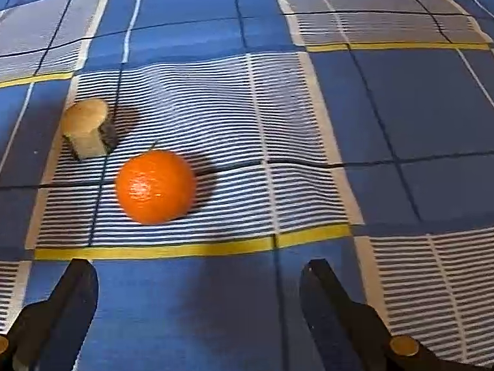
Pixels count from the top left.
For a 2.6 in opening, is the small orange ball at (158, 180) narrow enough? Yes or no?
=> yes
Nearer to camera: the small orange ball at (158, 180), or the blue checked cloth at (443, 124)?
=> the small orange ball
